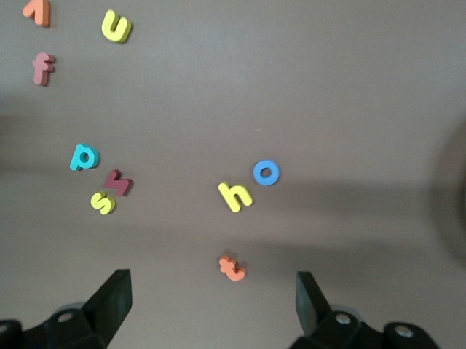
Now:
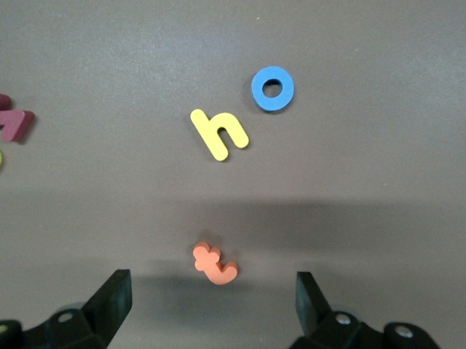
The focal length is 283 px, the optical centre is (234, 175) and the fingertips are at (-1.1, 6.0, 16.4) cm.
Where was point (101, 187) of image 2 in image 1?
[167, 222]
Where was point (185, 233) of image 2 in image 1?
[214, 250]
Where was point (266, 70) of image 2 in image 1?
[262, 163]
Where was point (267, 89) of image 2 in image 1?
[263, 173]
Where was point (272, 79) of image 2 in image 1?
[266, 167]
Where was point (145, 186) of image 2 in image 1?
[192, 223]
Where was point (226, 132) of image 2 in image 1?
[238, 196]
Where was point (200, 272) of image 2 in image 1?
[223, 272]
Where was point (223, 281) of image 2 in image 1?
[237, 279]
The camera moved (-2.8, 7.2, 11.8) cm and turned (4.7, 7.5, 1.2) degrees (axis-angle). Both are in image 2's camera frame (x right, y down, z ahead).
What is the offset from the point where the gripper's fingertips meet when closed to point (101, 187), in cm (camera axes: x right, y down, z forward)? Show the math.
Match in image 1: (167, 222)
Lens distortion: small
Corrected for the turn = (167, 222) rotated by (-4.7, -7.5, -1.2) degrees = (126, 251)
Disparity in y = 251 − 187 = 64 px
Pixels from centre = 251 − 175 = 76 px
Depth = (focal length × move down − pixels from centre × move ahead) ÷ disparity = (283 × 7.2 − 76 × 11.8) ÷ 64 = (2037.6 − 896.8) ÷ 64 = 1140.8 ÷ 64 = 17.8 cm
Right of the camera = (x − centre x) × depth ÷ focal length = (101 − 234) × 17.8 ÷ 283 = -8.4 cm
Down from the camera = (y − centre y) × depth ÷ focal length = (187 − 175) × 17.8 ÷ 283 = 0.8 cm
From the fingertips = (right, down, depth) − fingertips = (-8.4, 0.8, 17.8) − (-1.1, 6.0, 16.4) = (-7.3, -5.2, 1.4) cm
Would closing now pinch that exact spot? no
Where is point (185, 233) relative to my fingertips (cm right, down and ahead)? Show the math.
Match in image 1: (214, 250)
Lens distortion: small
Corrected for the turn = (214, 250) rotated by (-4.7, -7.5, -1.2) degrees = (177, 278)
Disparity in y = 278 − 233 = 45 px
Pixels from centre = 278 − 175 = 103 px
Depth = (focal length × move down − pixels from centre × move ahead) ÷ disparity = (283 × 7.2 − 103 × 11.8) ÷ 45 = (2037.6 − 1215.4) ÷ 45 = 822.2 ÷ 45 = 18.3 cm
Right of the camera = (x − centre x) × depth ÷ focal length = (185 − 234) × 18.3 ÷ 283 = -3.2 cm
Down from the camera = (y − centre y) × depth ÷ focal length = (233 − 175) × 18.3 ÷ 283 = 3.8 cm
From the fingertips = (right, down, depth) − fingertips = (-3.2, 3.8, 18.3) − (-1.1, 6.0, 16.4) = (-2.1, -2.2, 1.9) cm
Would closing now pinch that exact spot? no
